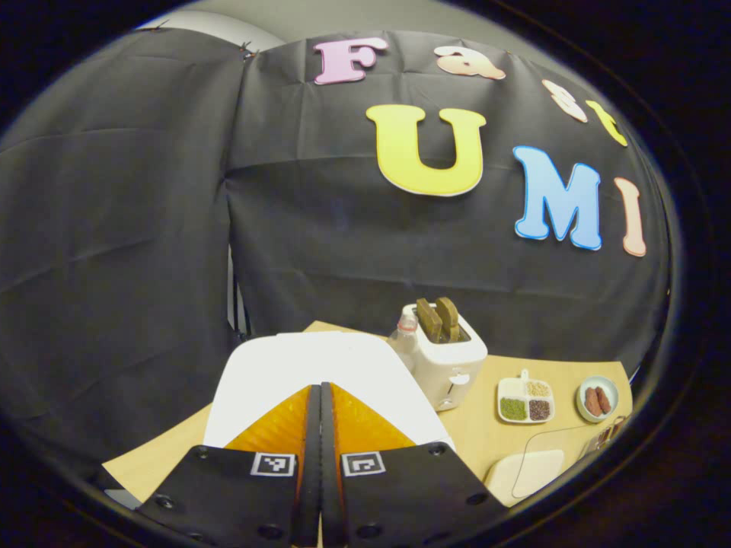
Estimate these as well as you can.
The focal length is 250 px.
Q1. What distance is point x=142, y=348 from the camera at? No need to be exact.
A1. I'd estimate 47 centimetres.

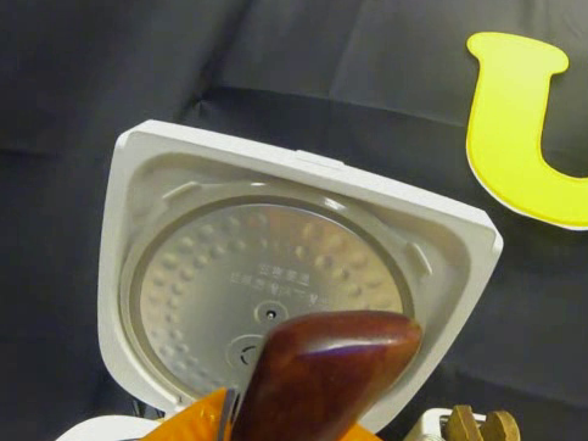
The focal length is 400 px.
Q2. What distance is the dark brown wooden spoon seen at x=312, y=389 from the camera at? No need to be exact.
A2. I'd estimate 6 centimetres.

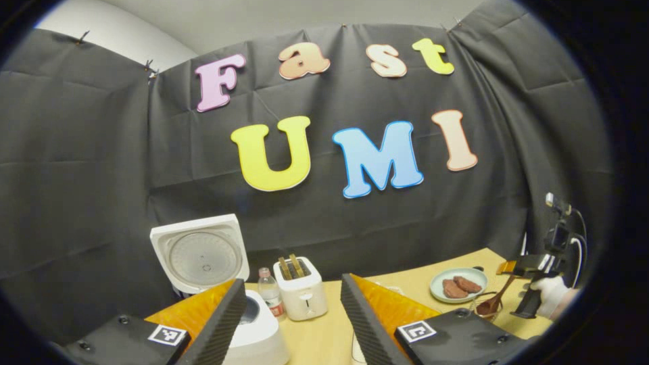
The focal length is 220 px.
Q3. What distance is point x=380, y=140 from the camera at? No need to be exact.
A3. I'd estimate 91 centimetres.

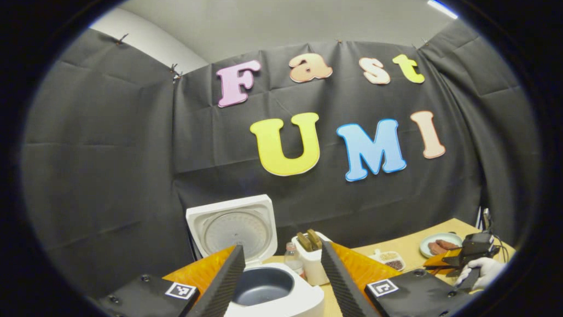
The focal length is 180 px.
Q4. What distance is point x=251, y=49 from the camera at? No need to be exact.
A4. I'd estimate 205 centimetres.

